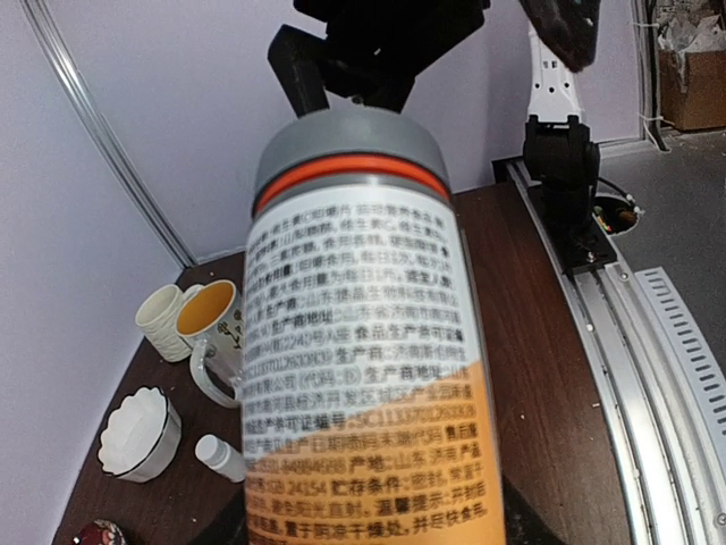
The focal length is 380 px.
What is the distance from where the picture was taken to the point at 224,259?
0.748 meters

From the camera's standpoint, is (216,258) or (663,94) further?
(216,258)

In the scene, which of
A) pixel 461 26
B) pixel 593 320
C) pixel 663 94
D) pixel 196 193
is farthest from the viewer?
pixel 196 193

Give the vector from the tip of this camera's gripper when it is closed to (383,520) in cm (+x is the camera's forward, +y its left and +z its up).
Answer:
(-4.7, 0.0, 2.0)

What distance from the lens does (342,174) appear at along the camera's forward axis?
7.0 cm

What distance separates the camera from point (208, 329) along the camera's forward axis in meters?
0.367

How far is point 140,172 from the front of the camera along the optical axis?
70.5cm

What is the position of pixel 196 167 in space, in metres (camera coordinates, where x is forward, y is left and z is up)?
(0.696, 0.358, 0.237)

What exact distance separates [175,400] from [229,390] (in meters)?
0.108

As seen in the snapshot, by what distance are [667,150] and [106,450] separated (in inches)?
39.13

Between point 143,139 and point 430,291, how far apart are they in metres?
0.820

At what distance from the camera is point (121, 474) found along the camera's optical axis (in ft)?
1.145

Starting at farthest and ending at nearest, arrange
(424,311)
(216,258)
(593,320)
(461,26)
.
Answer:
(216,258)
(593,320)
(461,26)
(424,311)

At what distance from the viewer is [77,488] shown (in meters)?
0.406

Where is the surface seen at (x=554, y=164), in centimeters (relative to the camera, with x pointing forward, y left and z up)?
(37.5, -19.9, 13.2)

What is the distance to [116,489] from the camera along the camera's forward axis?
0.387 m

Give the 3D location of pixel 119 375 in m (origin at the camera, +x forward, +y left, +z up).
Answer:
(0.599, 0.479, -0.172)

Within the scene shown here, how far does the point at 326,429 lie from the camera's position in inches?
2.04

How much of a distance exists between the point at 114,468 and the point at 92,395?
0.227 metres

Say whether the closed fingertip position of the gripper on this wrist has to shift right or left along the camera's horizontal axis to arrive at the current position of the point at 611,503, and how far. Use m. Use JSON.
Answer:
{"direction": "right", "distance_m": 0.183}

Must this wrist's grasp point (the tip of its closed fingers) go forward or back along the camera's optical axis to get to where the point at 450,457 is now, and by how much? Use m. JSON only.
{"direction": "back", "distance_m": 0.041}

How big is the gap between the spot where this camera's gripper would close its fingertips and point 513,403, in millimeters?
268

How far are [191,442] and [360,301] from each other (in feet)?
1.520

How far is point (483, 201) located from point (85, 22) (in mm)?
834

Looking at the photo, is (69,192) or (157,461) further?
(69,192)

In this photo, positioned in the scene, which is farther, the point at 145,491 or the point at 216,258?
the point at 216,258

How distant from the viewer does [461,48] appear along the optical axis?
20.34 inches
